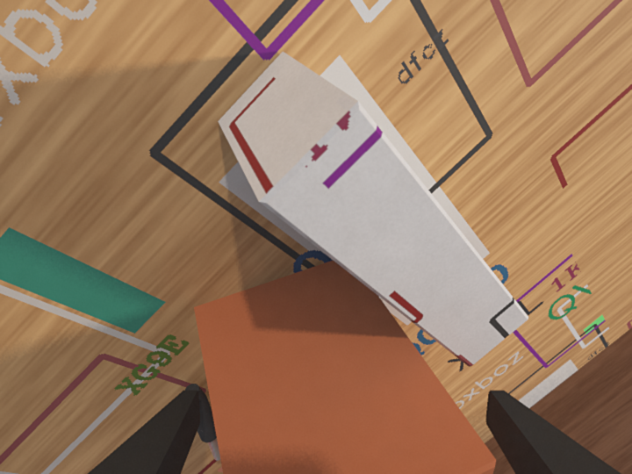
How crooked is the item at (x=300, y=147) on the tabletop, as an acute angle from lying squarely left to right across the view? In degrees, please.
49
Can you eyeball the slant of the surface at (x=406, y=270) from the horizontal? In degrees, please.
0
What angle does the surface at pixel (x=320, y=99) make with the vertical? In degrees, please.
0
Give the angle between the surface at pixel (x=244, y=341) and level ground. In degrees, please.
90
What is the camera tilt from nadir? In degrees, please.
39
